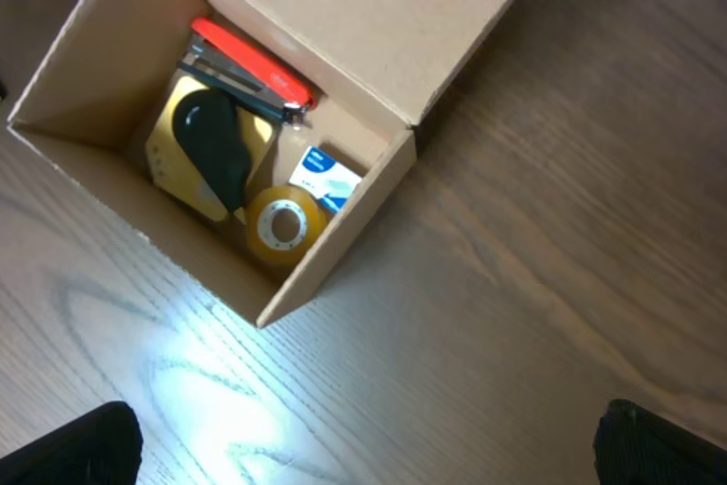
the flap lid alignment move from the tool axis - 0.018 meters to the right and 0.072 meters up
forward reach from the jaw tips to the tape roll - 0.250 meters
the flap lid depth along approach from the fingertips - 0.187 meters
